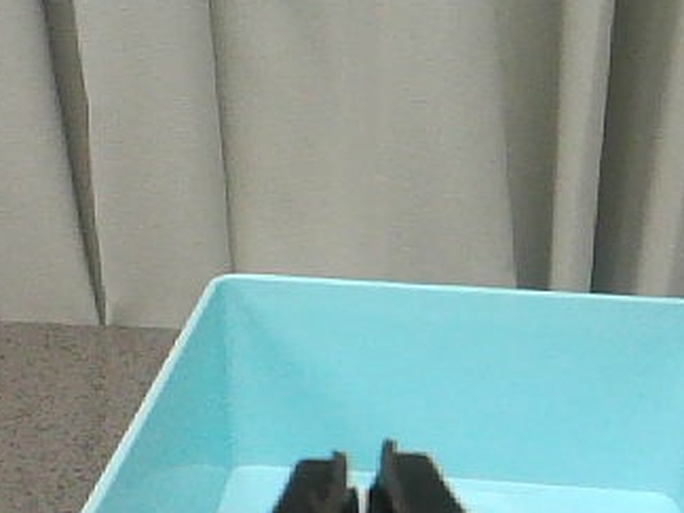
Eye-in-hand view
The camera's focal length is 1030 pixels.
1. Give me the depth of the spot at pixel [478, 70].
about 61.0 centimetres
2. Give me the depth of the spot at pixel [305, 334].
about 49.4 centimetres
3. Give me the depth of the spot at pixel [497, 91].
about 62.1 centimetres
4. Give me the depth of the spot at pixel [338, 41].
about 61.5 centimetres
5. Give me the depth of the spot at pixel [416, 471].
about 11.5 centimetres
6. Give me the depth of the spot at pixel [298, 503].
about 10.7 centimetres
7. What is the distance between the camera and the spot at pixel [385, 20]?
about 60.4 centimetres
